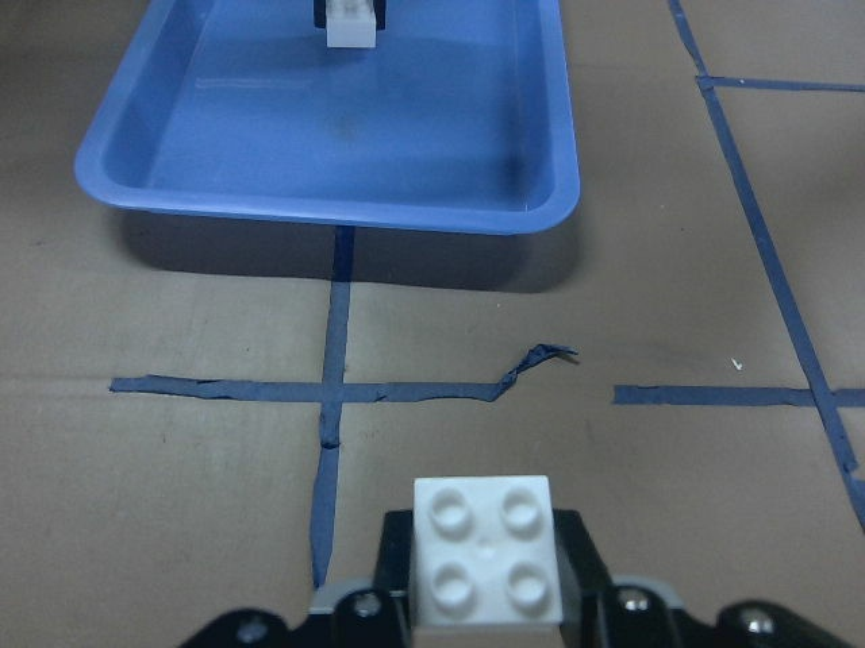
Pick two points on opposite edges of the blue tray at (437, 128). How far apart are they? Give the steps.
Real size ≈ 26.5 cm
Edges: (96, 116), (571, 116)
Size in pixels = 571 − 96 = 475 px
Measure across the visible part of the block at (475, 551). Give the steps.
Real size ≈ 3.1 cm
Edges: (413, 552), (555, 550)
Size in pixels = √((555 − 413)² + (552 − 550)²) = 142 px
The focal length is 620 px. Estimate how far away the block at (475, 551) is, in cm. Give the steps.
Distance from the camera = focal length × real size ÷ size in pixels = 620 × 3.1 ÷ 142 = 13.5 cm
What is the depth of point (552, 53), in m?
0.39
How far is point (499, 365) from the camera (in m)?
0.31
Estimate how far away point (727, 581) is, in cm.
25.8
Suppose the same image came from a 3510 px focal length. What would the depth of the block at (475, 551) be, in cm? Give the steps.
Distance from the camera = focal length × real size ÷ size in pixels = 3510 × 3.1 ÷ 142 = 76.6 cm
